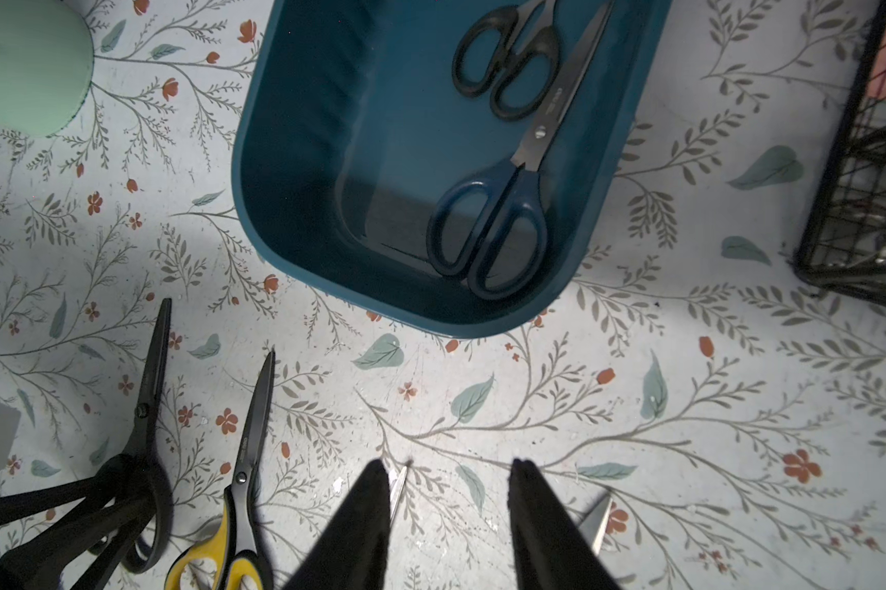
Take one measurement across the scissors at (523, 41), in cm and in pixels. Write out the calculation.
Physical size ≈ 5.2 cm
Endpoints: (483, 16), (558, 63)
Apparent size = √((558 - 483)² + (63 - 16)²) = 89 px
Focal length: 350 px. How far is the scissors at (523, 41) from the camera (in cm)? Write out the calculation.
Depth = focal length · physical size / apparent size = 350 · 5.2 / 89 = 20.4 cm
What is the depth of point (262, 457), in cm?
23.2
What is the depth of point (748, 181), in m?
0.175
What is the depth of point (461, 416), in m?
0.203
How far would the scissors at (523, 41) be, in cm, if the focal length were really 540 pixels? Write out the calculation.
Depth = focal length · physical size / apparent size = 540 · 5.2 / 89 = 31.6 cm
